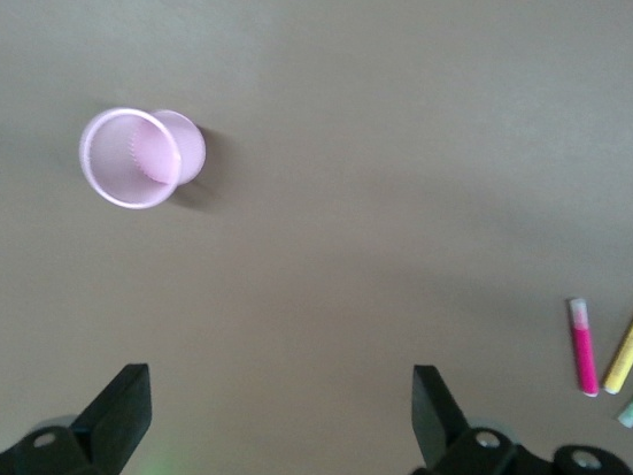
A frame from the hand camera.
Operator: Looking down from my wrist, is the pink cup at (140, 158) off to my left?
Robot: yes
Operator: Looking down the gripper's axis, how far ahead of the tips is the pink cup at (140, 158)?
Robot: Still 33.3cm.
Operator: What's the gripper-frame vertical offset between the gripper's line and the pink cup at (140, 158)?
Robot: A correction of 10.6cm up.
